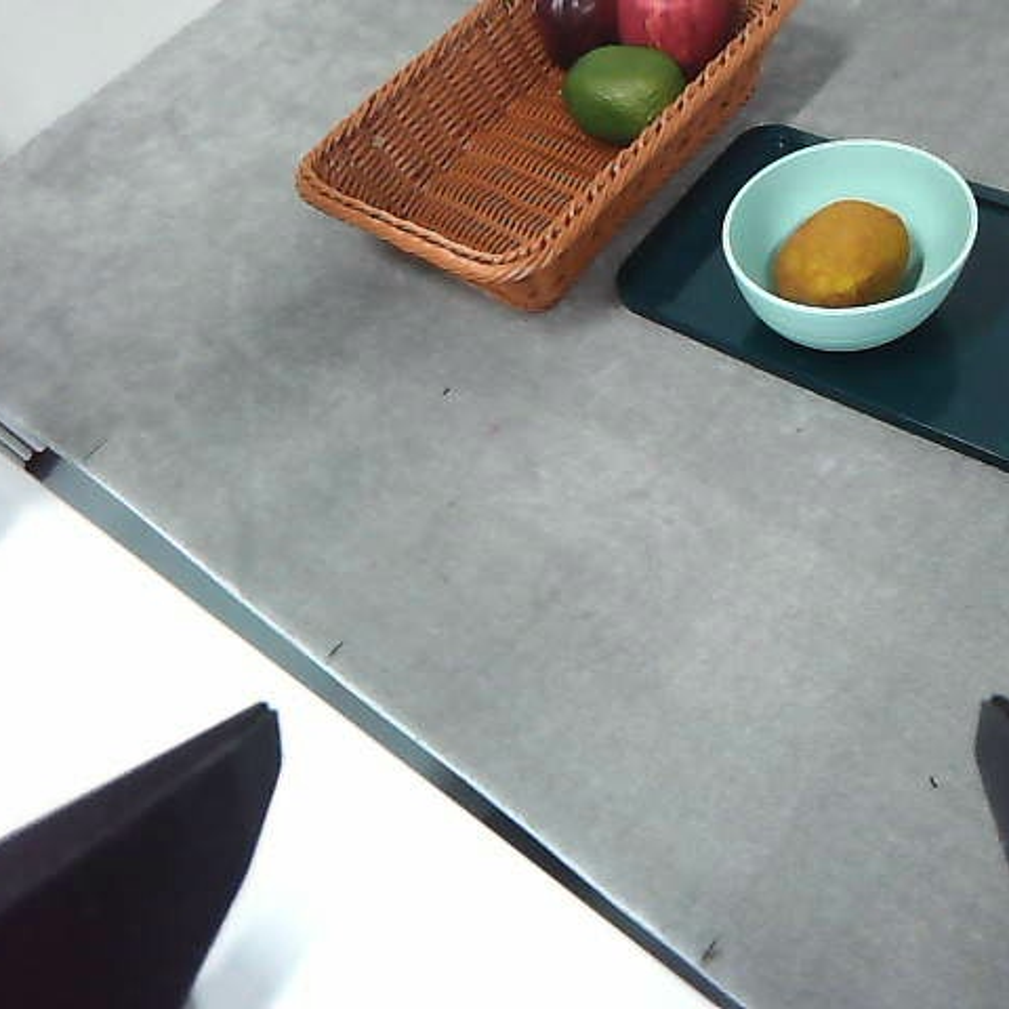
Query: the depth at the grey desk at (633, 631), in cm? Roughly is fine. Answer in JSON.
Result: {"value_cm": 43}
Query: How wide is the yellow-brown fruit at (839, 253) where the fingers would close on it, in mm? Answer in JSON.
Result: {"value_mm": 65}
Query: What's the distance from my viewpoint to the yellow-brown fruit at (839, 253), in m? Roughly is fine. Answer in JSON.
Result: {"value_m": 0.46}
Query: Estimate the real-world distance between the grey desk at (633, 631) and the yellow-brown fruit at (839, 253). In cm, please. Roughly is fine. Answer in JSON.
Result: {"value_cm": 21}
